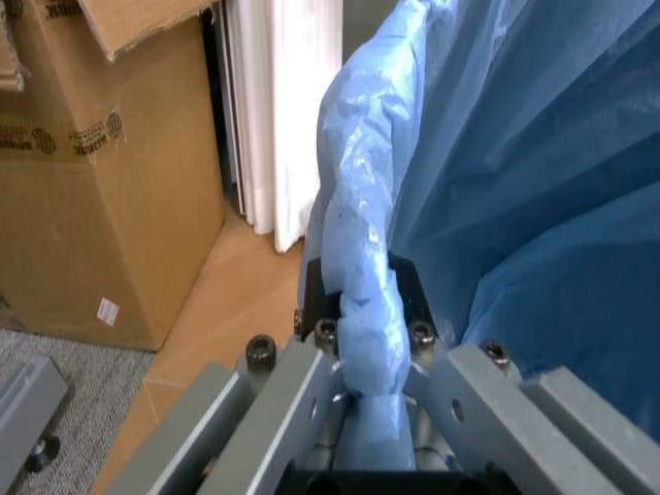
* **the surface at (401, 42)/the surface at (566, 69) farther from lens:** the surface at (566, 69)
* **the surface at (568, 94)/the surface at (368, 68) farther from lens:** the surface at (568, 94)
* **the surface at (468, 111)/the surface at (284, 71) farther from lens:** the surface at (284, 71)
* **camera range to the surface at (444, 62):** 15.1 cm
